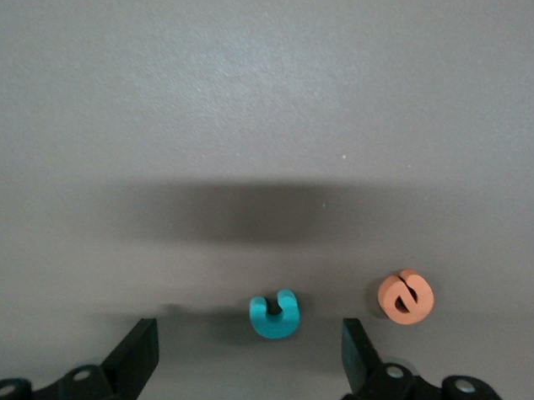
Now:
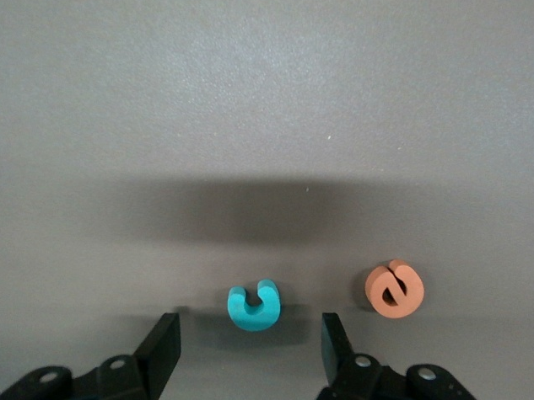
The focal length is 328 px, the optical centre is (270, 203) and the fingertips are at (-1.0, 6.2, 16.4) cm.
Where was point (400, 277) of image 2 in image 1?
[411, 286]
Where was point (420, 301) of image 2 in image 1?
[430, 309]
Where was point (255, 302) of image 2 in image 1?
[275, 311]
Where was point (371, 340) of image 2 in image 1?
[386, 345]
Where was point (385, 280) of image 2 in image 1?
[398, 288]
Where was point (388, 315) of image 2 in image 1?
[400, 321]
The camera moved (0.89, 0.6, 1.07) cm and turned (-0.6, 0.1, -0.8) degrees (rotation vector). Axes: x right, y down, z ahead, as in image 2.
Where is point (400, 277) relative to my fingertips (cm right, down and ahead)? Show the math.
In image 1: (411, 286)
Lens distortion: small
Without the rotation = (411, 286) rotated by (0.6, -0.1, 0.8) degrees = (409, 284)
Shift in x = 409 - 400 = 9 px, too small to triangulate
Estimated depth ~ 15.0 cm
Right of the camera = (x - centre x) * depth / focal length = (400 - 270) * 15.0 / 328 = 5.9 cm
Down from the camera = (y - centre y) * depth / focal length = (277 - 203) * 15.0 / 328 = 3.4 cm
Offset = (right, down, depth) - fingertips = (5.9, 3.4, 15.0) - (-1.0, 6.2, 16.4) = (6.9, -2.8, -1.4) cm
Between the fingers? no
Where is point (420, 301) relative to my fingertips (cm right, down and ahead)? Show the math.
In image 1: (430, 309)
Lens distortion: small
Without the rotation = (430, 309) rotated by (0.6, -0.1, 0.8) degrees = (427, 307)
Shift in x = 427 - 420 = 7 px, too small to triangulate
Estimated depth ~ 15.2 cm
Right of the camera = (x - centre x) * depth / focal length = (420 - 270) * 15.2 / 328 = 7.0 cm
Down from the camera = (y - centre y) * depth / focal length = (301 - 203) * 15.2 / 328 = 4.5 cm
Offset = (right, down, depth) - fingertips = (7.0, 4.5, 15.2) - (-1.0, 6.2, 16.4) = (8.0, -1.7, -1.2) cm
Between the fingers? no
